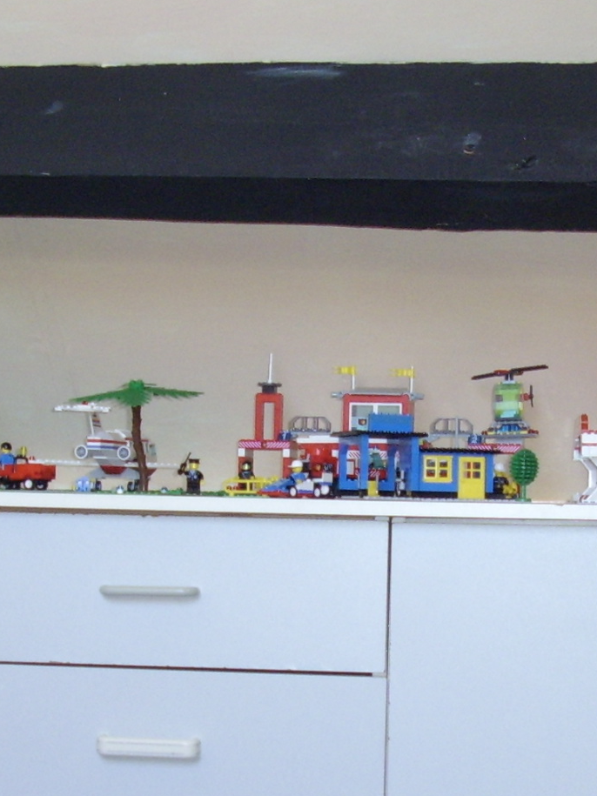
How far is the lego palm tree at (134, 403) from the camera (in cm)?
185.0
